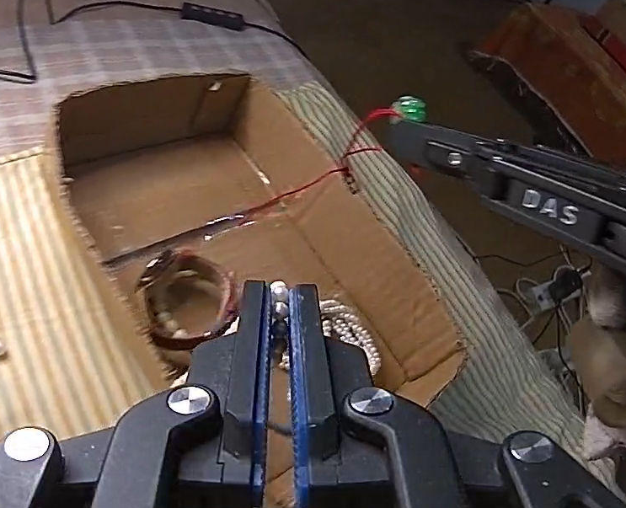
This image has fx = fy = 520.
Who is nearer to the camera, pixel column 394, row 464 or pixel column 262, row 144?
Pixel column 394, row 464

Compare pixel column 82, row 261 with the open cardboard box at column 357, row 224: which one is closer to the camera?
Pixel column 82, row 261

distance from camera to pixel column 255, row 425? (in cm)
Approx. 8.3 cm

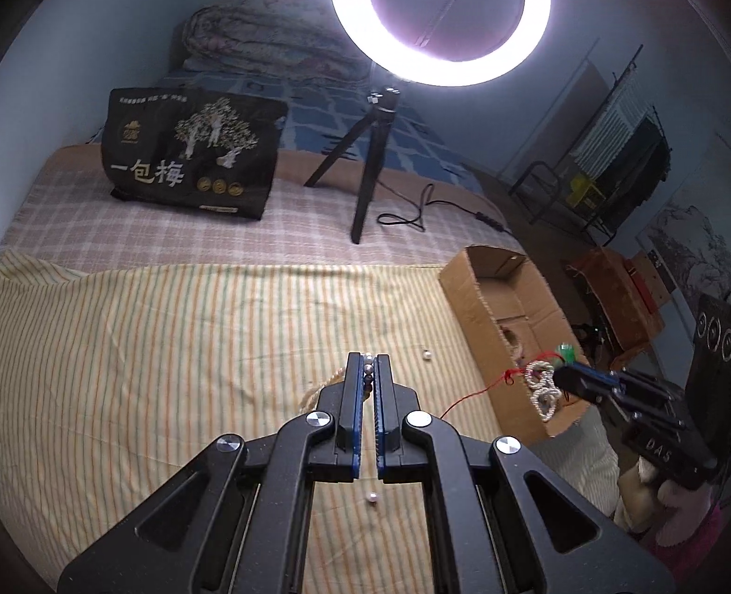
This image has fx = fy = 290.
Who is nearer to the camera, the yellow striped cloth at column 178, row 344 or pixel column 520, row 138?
The yellow striped cloth at column 178, row 344

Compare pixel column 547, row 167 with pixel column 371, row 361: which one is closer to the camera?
Pixel column 371, row 361

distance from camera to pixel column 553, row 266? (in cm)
Approx. 148.4 cm

